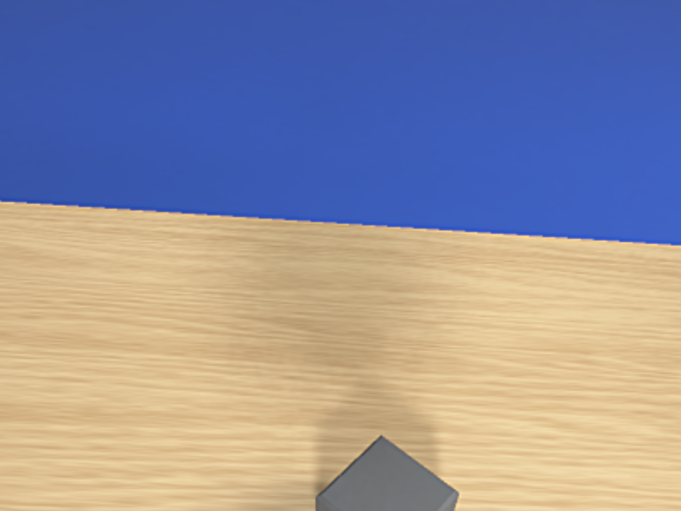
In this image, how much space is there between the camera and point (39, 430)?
277 millimetres

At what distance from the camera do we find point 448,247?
0.385 meters

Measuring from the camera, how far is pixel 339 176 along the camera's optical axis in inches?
68.51

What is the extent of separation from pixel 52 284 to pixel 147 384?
9.1 centimetres

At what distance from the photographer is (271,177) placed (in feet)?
5.642

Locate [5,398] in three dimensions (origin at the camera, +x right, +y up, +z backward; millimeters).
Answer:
(-146, -62, -289)

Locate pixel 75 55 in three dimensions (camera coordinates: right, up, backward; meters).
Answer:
(-0.877, 0.660, -2.245)

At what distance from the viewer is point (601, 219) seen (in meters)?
1.638

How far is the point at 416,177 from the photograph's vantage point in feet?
5.743

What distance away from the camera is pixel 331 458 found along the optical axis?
0.890ft

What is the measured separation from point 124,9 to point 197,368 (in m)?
2.609

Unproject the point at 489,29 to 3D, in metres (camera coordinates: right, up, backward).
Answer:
(0.583, 0.879, -2.614)

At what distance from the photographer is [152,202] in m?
1.611

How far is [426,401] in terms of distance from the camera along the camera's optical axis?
29.6cm
